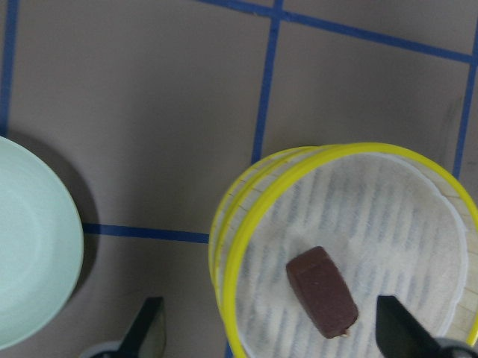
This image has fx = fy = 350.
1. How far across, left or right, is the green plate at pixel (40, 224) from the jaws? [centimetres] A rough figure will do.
left by 20
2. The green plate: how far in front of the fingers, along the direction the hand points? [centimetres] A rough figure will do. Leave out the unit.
17
